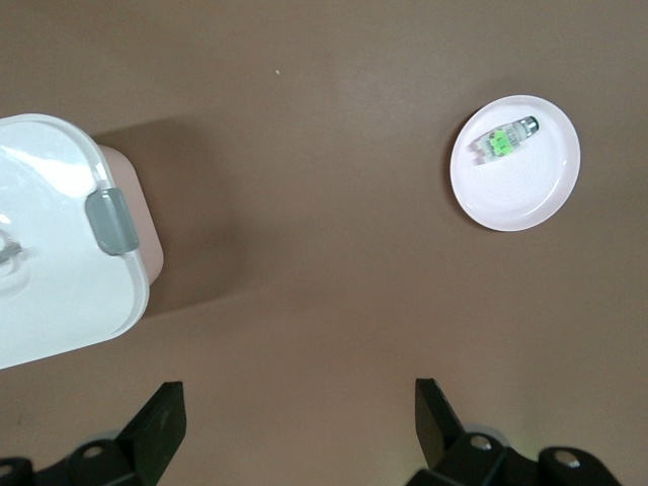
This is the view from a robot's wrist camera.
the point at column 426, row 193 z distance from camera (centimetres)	55.8
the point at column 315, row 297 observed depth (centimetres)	57.9
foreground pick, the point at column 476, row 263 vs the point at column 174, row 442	point at column 174, row 442
